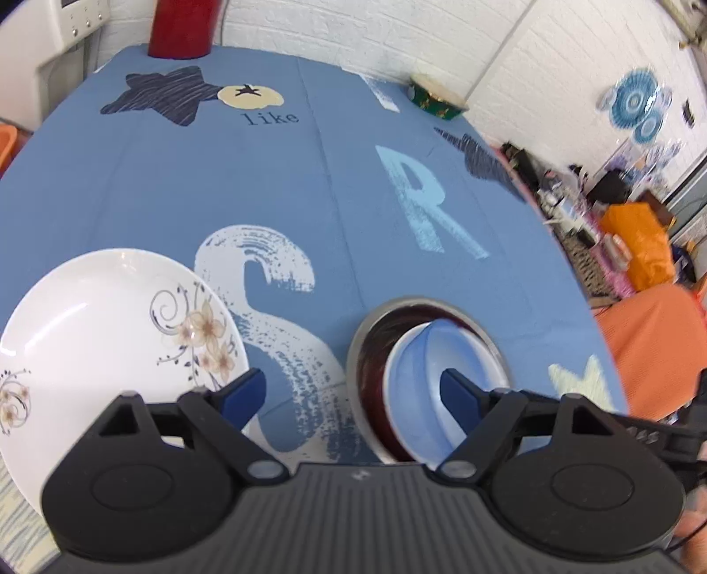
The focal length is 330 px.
| the spot at pixel (254, 59) distance from lens | 20 inches |
| depth diff the spot at pixel (528, 185) - the spot at pixel (355, 367) | 27 inches |
| less depth (the spot at pixel (480, 271) vs the spot at pixel (102, 434)) | the spot at pixel (102, 434) |
